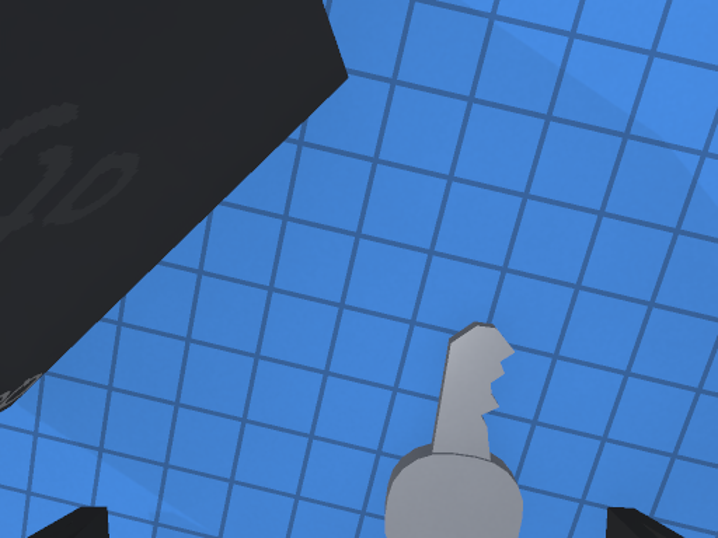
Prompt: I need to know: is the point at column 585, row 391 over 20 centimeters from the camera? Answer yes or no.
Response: no

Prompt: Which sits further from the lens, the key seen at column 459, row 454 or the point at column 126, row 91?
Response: the key seen at column 459, row 454

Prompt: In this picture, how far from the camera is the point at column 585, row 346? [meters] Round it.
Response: about 0.07 meters

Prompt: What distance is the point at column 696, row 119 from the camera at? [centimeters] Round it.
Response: about 6 centimeters

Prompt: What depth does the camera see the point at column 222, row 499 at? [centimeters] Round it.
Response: about 8 centimeters

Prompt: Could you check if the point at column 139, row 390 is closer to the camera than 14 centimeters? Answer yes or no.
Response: yes

